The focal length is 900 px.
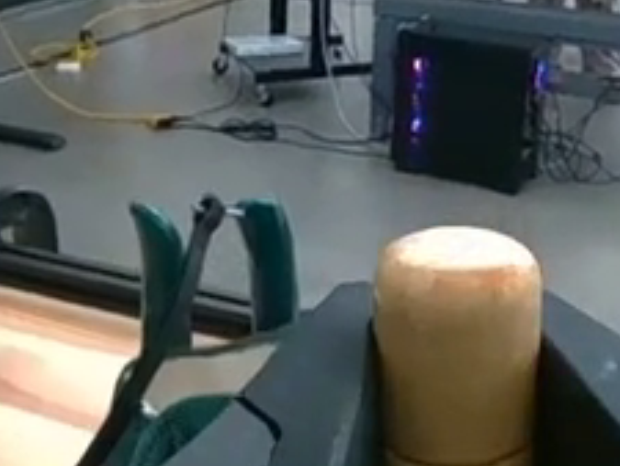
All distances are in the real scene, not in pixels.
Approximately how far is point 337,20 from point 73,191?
4.948 feet

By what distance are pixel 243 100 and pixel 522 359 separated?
3.501 meters

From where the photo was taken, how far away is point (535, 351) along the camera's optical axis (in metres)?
0.087

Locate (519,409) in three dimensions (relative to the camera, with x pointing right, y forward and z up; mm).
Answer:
(21, 88, -17)

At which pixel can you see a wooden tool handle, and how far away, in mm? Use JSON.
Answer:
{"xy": [458, 357], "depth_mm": 85}

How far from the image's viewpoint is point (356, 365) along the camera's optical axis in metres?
0.082

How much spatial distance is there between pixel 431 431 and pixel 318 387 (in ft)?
0.053

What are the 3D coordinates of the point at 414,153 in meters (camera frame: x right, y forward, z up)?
(0.348, 2.888, 0.264)

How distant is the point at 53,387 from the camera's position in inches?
18.22

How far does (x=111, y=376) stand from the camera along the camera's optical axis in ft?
1.542

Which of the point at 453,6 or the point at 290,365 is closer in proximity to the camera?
the point at 290,365

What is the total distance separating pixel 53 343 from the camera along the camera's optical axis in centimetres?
49.9

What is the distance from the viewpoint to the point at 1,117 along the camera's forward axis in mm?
3286

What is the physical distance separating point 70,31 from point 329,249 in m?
2.541

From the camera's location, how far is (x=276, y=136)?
3.182m

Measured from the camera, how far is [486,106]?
2.715 meters

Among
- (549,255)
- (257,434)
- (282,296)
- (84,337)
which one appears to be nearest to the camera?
(257,434)

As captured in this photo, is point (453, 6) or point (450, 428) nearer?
point (450, 428)
